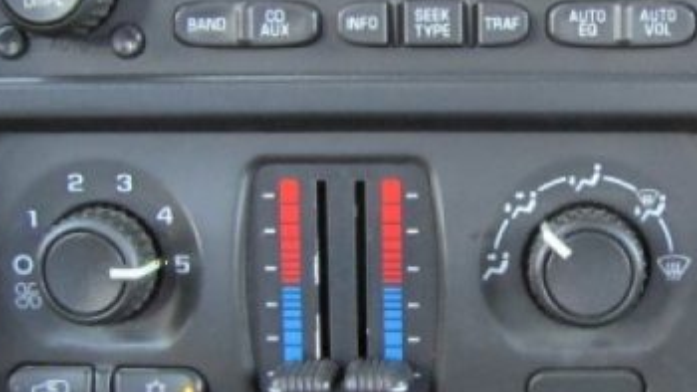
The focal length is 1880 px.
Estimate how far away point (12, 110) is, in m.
0.47
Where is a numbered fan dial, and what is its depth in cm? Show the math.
Pixel: (100, 251)
Edge pixels: (6, 259), (194, 243)
Size in pixels = √((194 − 6)² + (259 − 243)²) = 189 px
Actual size ≈ 4.7 cm
Distance from the camera = focal length × actual size ÷ size in pixels = 1880 × 4.7 ÷ 189 = 46.8 cm
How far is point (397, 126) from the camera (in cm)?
46.8
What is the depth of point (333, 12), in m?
0.46
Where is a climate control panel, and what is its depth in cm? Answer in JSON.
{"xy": [351, 281], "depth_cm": 47.5}
